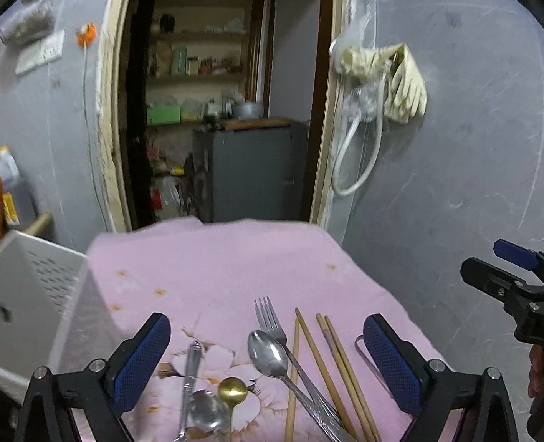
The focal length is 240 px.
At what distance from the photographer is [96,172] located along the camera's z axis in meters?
0.519

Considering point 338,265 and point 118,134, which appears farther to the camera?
point 118,134

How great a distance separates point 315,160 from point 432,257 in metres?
0.526

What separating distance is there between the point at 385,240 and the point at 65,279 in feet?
2.732

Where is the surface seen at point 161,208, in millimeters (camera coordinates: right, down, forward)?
(-740, -100, 1468)

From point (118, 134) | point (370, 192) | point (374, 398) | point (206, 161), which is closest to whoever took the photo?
point (374, 398)

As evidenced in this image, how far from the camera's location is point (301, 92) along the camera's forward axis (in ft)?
3.901

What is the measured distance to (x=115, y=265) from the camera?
0.306m

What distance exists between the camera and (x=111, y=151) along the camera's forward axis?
52.7 cm

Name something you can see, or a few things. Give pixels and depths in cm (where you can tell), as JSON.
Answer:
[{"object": "spoon", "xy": [269, 354], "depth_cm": 21.4}, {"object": "holder", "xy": [21, 304]}]

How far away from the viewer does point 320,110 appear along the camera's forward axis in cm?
77.4

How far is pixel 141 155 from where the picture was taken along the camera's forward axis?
121.8cm

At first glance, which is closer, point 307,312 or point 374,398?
point 374,398

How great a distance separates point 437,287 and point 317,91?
0.761 metres

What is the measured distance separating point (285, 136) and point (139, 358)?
114.1 cm

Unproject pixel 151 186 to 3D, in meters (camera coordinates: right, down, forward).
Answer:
(-0.806, -0.253, 1.431)

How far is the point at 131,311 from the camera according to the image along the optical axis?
0.245m

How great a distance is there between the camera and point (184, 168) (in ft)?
5.349
